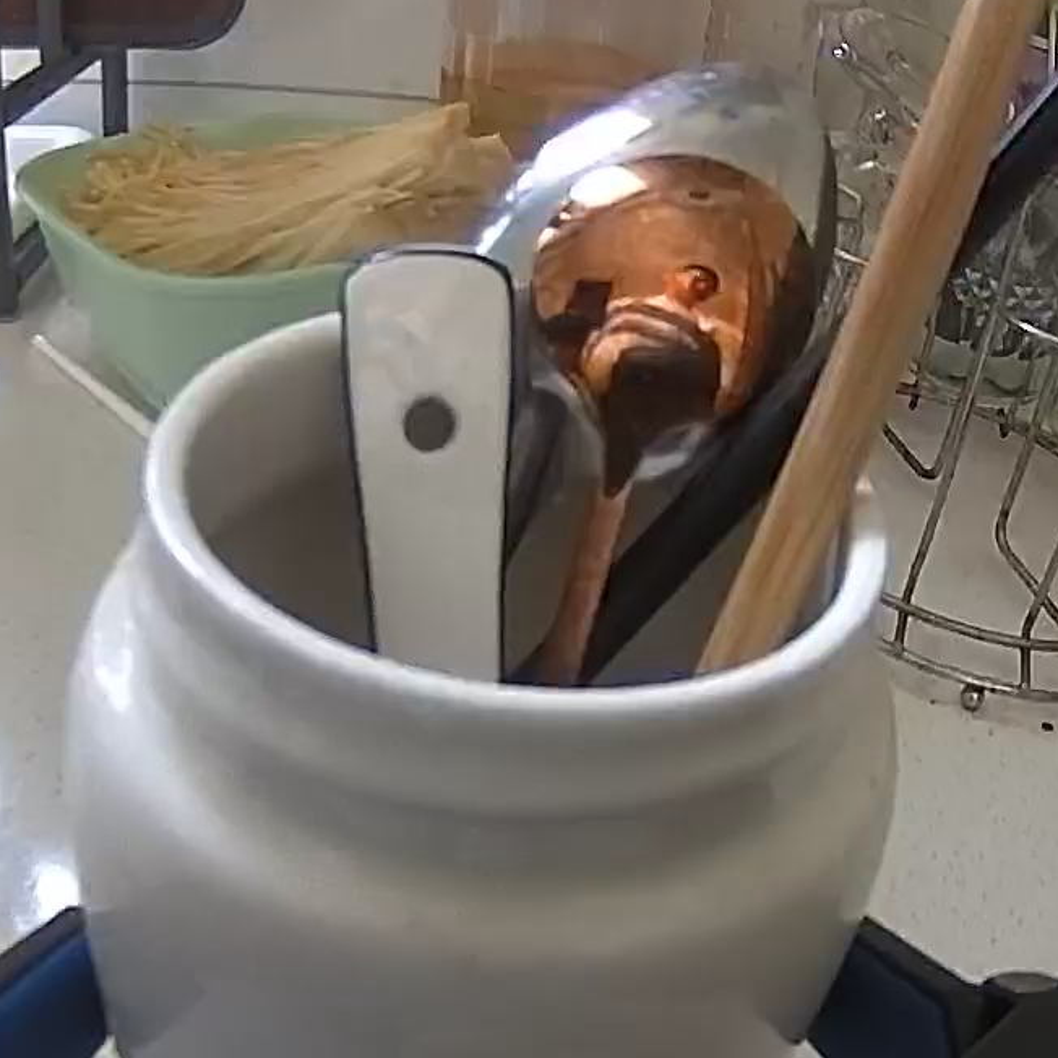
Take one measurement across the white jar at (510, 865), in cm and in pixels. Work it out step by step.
Actual size ≈ 6.7 cm
Opposite edges: (70, 714), (831, 975)
Size in the image = sqrt((831 - 70)^2 + (975 - 714)^2) = 805 px
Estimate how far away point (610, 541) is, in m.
0.114
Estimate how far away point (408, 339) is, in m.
0.115
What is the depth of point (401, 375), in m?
0.114
